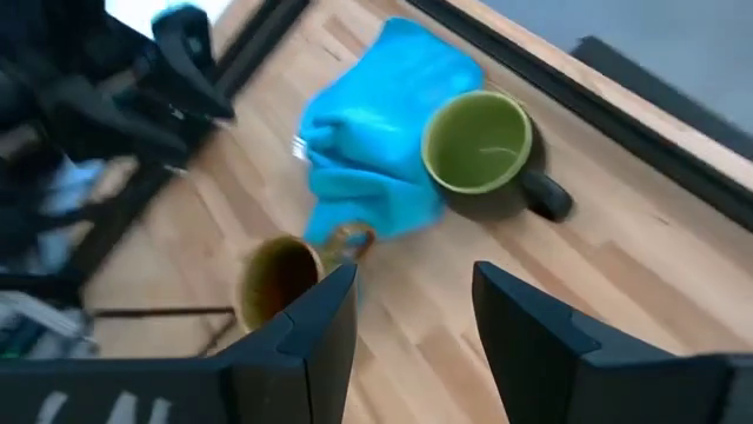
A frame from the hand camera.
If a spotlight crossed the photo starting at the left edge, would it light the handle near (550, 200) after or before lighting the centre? after
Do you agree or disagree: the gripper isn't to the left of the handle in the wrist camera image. disagree
